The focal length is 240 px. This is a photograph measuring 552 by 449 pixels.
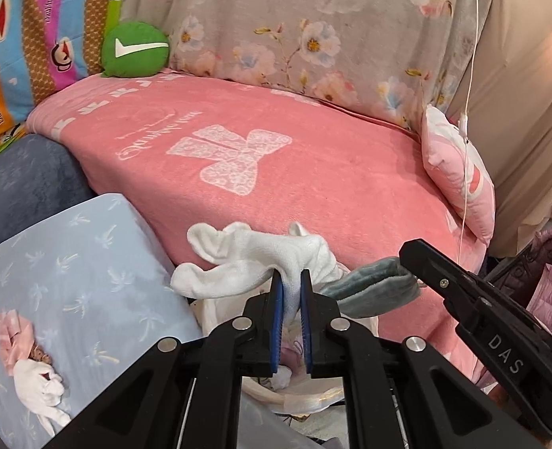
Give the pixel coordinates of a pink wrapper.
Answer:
(10, 330)

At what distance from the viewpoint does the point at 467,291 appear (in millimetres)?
84

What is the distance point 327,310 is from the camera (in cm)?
8.7

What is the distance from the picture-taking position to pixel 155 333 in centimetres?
26.6

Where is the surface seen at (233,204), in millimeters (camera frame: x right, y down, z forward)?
(-71, -33, 402)

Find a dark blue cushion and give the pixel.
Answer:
(14, 189)

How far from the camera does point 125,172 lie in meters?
0.427

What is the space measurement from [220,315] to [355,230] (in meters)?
0.264

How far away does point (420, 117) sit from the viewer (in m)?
0.704

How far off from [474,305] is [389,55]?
0.873m

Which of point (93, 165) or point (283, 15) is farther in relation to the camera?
point (283, 15)

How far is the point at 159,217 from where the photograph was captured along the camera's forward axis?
457 millimetres

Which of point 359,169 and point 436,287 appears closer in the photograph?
point 436,287

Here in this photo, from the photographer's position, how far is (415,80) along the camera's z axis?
25.42 inches

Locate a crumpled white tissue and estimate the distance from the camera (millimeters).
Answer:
(248, 261), 138 millimeters

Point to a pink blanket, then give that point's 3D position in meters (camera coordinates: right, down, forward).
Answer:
(287, 161), at (0.025, -0.136, 0.519)

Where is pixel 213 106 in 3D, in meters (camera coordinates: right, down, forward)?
(-0.197, -0.356, 0.664)

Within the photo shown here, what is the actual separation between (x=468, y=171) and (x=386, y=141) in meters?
0.294

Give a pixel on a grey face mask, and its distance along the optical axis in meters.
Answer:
(370, 284), 0.148 meters

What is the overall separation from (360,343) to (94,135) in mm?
684

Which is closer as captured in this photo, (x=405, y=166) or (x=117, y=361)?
(x=117, y=361)

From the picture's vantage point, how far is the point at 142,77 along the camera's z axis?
849 mm

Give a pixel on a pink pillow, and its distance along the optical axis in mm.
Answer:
(457, 177), 488 mm
